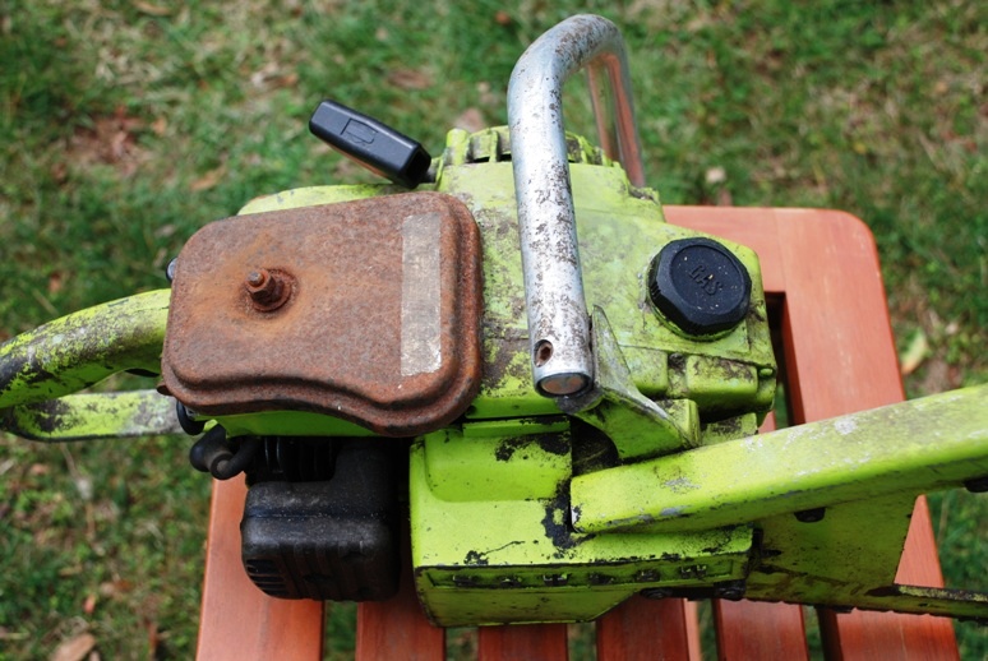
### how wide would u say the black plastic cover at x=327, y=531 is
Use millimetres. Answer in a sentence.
For the black plastic cover at x=327, y=531, the width is 86mm.

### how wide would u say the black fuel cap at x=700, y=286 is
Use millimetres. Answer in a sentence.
For the black fuel cap at x=700, y=286, the width is 51mm.

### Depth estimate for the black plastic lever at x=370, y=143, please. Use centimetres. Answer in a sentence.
The black plastic lever at x=370, y=143 is at a depth of 76.8cm.

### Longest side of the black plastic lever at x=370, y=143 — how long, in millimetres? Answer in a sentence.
The length of the black plastic lever at x=370, y=143 is about 69mm.

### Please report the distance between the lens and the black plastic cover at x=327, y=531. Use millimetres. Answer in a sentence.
The black plastic cover at x=327, y=531 is at a depth of 712mm.

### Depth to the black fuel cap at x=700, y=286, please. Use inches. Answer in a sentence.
In camera coordinates, the black fuel cap at x=700, y=286 has a depth of 27.3in.

